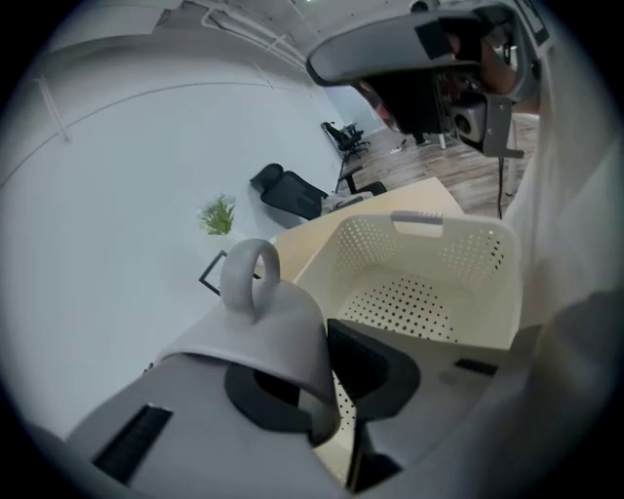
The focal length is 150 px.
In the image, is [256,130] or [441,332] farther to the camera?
[256,130]

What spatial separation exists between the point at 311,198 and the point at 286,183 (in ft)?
0.835

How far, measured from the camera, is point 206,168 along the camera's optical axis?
73.7 cm

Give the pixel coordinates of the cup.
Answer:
(269, 327)

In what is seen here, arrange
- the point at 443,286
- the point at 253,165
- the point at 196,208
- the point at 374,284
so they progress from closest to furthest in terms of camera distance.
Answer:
1. the point at 443,286
2. the point at 374,284
3. the point at 196,208
4. the point at 253,165

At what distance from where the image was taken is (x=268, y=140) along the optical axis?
1.234 metres

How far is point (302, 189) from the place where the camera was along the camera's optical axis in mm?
1250

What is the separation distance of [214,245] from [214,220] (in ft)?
1.050

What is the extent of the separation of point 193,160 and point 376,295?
3.729ft

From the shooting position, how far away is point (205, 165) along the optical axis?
0.732m

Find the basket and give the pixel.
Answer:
(458,284)

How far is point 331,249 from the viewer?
261 mm

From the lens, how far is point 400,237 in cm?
22.0

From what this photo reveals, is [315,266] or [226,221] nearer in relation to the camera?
[315,266]

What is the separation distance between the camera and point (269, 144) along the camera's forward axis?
4.067 ft

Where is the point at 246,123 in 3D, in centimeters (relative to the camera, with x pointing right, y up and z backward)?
(-60.9, 114.4, -102.1)

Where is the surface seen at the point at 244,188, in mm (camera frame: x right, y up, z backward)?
(-501, 441, -965)

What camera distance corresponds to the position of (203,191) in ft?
2.367

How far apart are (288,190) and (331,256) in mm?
1055
